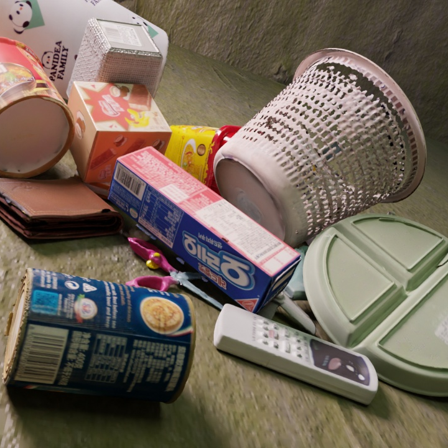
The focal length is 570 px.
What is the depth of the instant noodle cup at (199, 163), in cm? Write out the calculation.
Opposite edges: (170, 127), (241, 127)
Actual size ≈ 10.3 cm
Size in pixels = 241 - 170 = 71 px
Depth = focal length * actual size / size in pixels = 570 * 10.3 / 71 = 82.7 cm
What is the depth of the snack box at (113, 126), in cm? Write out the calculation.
Opposite edges: (74, 132), (172, 132)
Actual size ≈ 11.5 cm
Size in pixels = 172 - 74 = 98 px
Depth = focal length * actual size / size in pixels = 570 * 11.5 / 98 = 66.9 cm
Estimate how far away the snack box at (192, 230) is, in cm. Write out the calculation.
Opposite edges: (114, 168), (283, 289)
Actual size ≈ 20.9 cm
Size in pixels = sqrt((283 - 114)^2 + (289 - 168)^2) = 208 px
Depth = focal length * actual size / size in pixels = 570 * 20.9 / 208 = 57.3 cm
